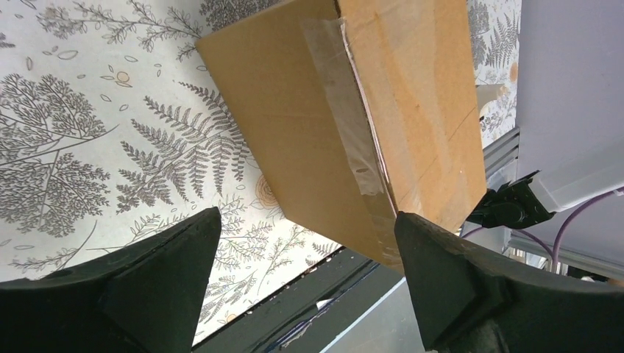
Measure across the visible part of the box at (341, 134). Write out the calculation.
Real size ≈ 18.9 cm
Edge pixels: (249, 145), (478, 120)
Apparent size = √((478 − 249)² + (145 − 120)²) = 230 px
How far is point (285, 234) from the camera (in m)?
0.34
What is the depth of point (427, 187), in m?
0.21
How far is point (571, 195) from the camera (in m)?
0.40
